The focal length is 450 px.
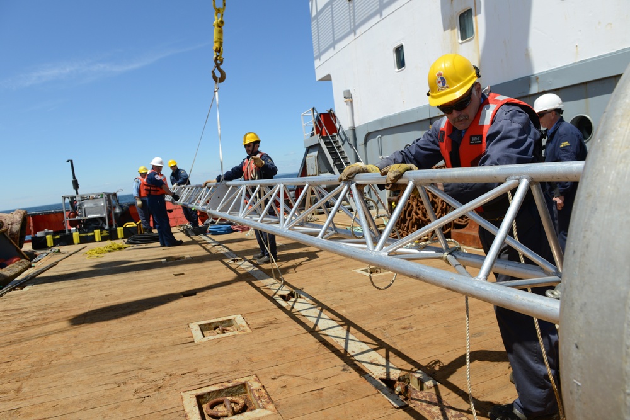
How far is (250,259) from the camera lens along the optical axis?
7.83m

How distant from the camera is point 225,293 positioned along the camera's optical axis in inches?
226

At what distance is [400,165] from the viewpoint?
2619mm

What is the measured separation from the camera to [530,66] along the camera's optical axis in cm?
769

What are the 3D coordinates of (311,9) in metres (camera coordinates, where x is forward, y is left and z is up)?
(15.38, 0.12, 6.82)

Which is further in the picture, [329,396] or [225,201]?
[225,201]

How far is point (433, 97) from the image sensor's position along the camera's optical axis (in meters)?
2.70

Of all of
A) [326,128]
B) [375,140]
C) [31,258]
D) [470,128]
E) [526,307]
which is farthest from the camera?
[326,128]

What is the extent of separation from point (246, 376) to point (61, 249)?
1006 cm

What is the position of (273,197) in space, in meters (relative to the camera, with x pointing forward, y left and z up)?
(4.57, 0.42, 0.13)

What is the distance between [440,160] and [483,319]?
1.74m

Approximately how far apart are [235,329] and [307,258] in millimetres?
3224

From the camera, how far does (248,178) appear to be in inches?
284

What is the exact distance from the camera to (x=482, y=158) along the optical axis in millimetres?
2377

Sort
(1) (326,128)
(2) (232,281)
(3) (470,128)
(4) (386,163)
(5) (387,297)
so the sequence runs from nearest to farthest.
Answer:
(3) (470,128), (4) (386,163), (5) (387,297), (2) (232,281), (1) (326,128)

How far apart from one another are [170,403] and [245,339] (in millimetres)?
1137

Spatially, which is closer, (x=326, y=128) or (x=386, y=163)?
(x=386, y=163)

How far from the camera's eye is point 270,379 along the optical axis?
3.29 metres

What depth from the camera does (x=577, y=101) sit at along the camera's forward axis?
22.4 feet

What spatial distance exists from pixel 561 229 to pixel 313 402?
2.69 metres

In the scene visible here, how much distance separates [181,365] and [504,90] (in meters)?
7.27

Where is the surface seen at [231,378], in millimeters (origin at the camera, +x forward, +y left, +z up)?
(3344, 616, -1241)
